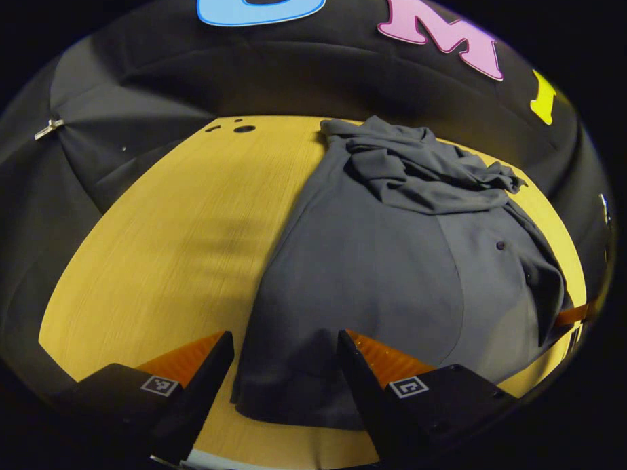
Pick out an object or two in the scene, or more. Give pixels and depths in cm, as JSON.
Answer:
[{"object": "dark grey button-front shirt", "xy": [376, 262], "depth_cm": 21.1}, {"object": "light wooden table", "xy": [159, 248], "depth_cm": 20.5}]

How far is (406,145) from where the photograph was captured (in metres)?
0.29

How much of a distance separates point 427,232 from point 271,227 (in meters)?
0.19

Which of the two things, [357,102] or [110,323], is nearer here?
[110,323]

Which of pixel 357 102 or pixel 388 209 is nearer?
pixel 388 209

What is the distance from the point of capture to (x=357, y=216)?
25.3 cm

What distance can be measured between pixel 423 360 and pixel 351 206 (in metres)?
0.21

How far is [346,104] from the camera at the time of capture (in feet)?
1.53

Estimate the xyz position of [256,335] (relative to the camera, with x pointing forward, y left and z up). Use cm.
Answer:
(15.4, 4.4, -9.2)

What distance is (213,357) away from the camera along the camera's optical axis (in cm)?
9.5

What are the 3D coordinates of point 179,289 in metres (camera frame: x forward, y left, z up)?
(0.175, 0.128, -0.060)

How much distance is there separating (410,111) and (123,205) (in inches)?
26.84

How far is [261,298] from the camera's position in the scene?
0.18 meters

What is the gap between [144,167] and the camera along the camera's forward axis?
499mm

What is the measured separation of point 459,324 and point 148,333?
0.986 ft

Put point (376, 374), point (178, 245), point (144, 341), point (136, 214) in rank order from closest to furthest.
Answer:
point (376, 374)
point (144, 341)
point (178, 245)
point (136, 214)

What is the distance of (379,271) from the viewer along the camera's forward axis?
20.3cm

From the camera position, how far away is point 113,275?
0.17 meters
